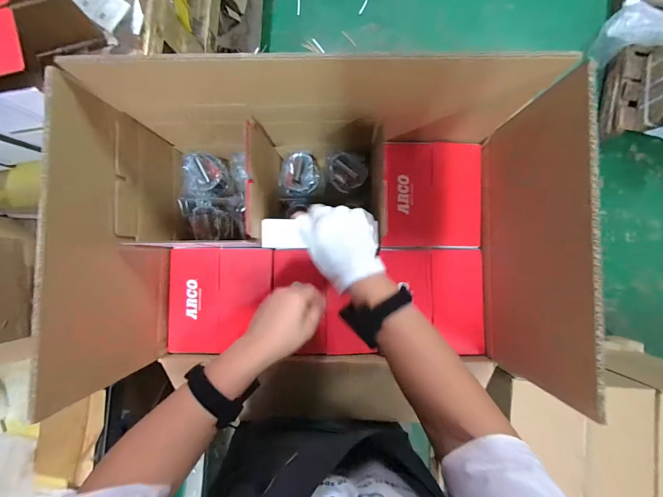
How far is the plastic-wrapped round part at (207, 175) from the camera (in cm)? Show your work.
Opposite edges: (182, 177), (230, 177)
True size ~ 8.9 cm
Size in the image = 230 - 182 = 48 px
Focal length ~ 290 px
Distance = focal length * true size / size in the image = 290 * 8.9 / 48 = 53.8 cm
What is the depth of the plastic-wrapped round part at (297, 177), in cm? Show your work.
Opposite edges: (300, 151), (300, 197)
True size ~ 8.7 cm
Size in the image = 197 - 151 = 46 px
Distance = focal length * true size / size in the image = 290 * 8.7 / 46 = 54.8 cm
